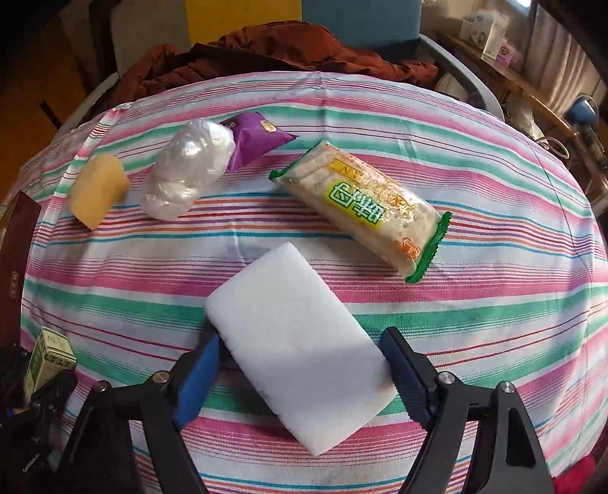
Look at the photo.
depth of pixel x=350, y=121 Answer: 17.4 cm
between the purple packet seen at x=255, y=137 and the cracker packet seen at x=365, y=209 which is further from camera Answer: The purple packet
Please determine how far apart the purple packet seen at x=255, y=137 and the cracker packet seen at x=365, y=209 are. Answer: 9.0 cm
what is distance between pixel x=467, y=314 and the white foam block seen at x=300, y=342 Answer: 10.5 cm
